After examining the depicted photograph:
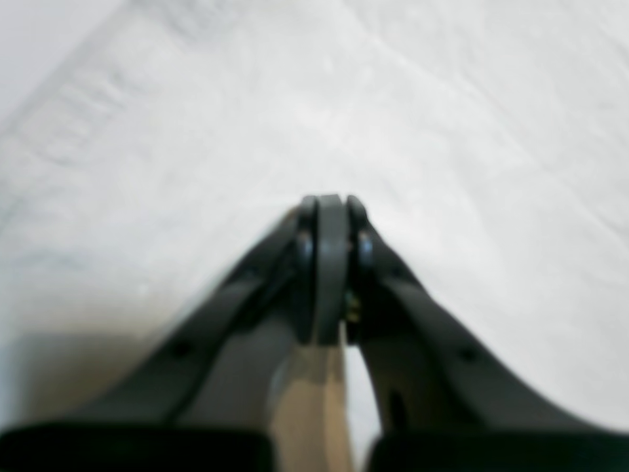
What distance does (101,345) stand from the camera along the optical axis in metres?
0.110

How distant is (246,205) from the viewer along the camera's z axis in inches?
4.59

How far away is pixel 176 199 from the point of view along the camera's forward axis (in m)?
0.114

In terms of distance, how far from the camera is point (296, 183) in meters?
0.119

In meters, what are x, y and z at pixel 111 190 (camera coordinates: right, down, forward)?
(-0.063, -0.014, 0.112)

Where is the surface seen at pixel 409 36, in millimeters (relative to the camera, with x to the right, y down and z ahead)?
(34, -71, 126)

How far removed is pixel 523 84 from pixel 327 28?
2.98 inches

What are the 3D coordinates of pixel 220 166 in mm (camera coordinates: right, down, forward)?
(-30, -23, 116)

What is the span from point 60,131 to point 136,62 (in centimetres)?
3.2

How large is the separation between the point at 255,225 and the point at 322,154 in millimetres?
33

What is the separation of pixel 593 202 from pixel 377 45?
0.101 m

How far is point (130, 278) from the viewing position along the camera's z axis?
0.111 meters

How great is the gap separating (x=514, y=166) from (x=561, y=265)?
4.2 cm

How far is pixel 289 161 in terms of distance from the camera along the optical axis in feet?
0.390

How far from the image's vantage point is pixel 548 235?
13.0 centimetres

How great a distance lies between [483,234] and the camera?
0.127 metres

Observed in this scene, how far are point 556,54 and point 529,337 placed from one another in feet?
0.353

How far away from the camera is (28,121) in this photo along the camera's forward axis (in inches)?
4.32
